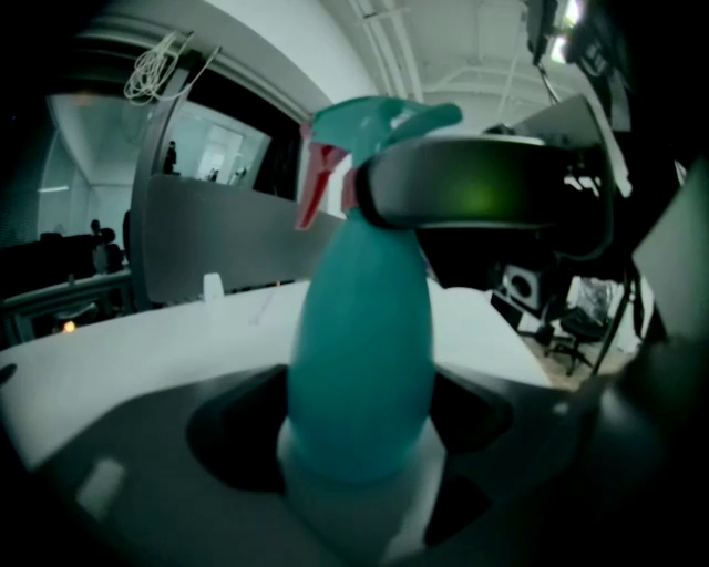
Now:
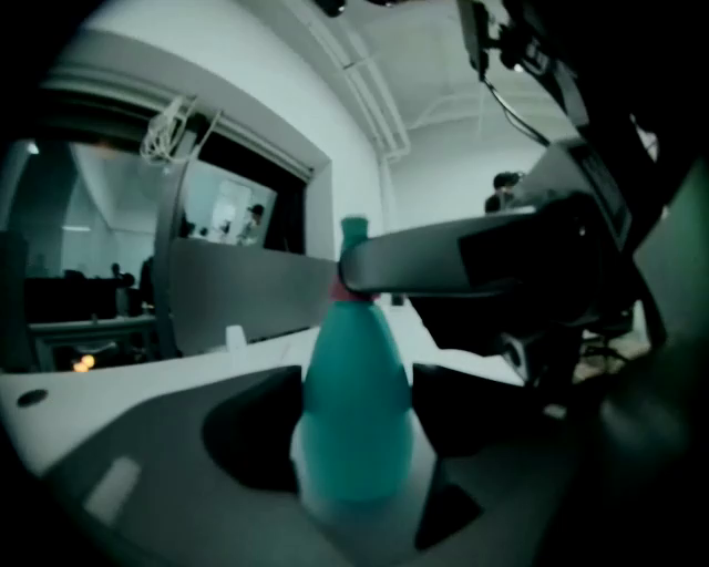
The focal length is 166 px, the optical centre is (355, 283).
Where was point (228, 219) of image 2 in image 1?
[216, 168]
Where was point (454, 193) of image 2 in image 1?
hidden
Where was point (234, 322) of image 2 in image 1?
[212, 270]
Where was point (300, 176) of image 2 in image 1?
[299, 121]
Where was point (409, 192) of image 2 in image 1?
hidden
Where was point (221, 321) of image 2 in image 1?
[199, 269]
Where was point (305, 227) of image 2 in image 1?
[298, 177]
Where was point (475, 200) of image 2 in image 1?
hidden
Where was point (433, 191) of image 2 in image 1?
hidden
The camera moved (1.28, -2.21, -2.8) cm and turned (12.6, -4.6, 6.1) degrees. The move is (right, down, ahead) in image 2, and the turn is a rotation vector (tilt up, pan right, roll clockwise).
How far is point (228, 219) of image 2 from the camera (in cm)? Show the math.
Match in image 1: (216, 168)
Lens distortion: too large to triangulate
Depth ≈ 349.1 cm
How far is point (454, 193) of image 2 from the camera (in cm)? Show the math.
Match in image 1: hidden, so can't triangulate
Depth ≈ 182.6 cm
